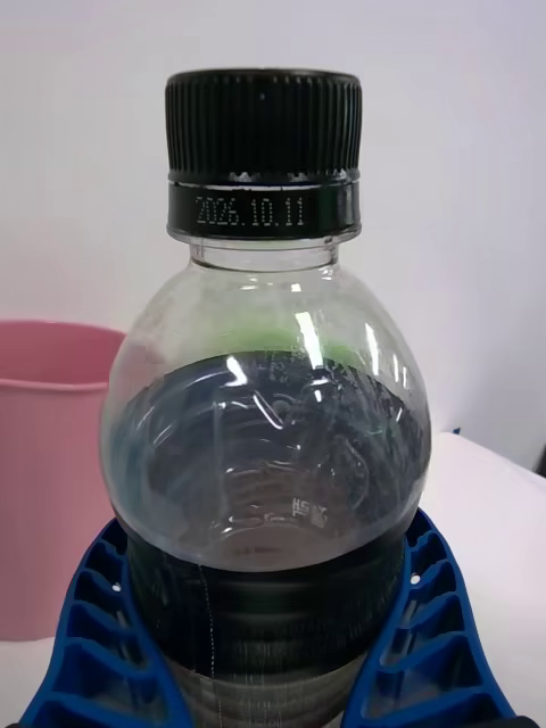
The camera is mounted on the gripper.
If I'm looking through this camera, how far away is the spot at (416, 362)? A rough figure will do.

79 centimetres

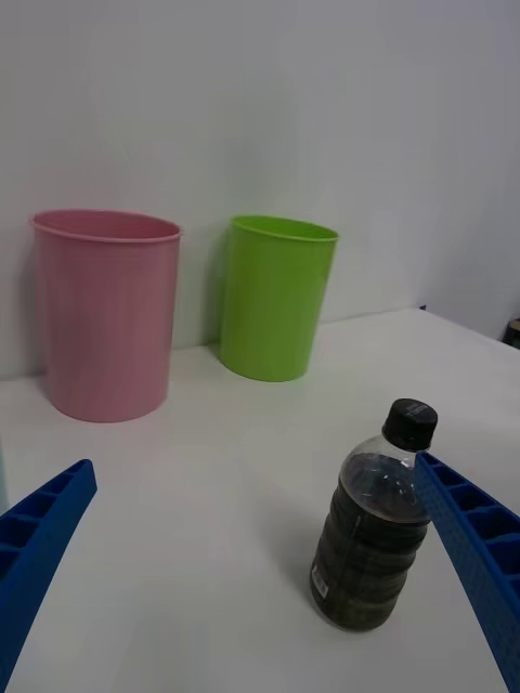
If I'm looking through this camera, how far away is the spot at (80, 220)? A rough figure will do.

52 centimetres

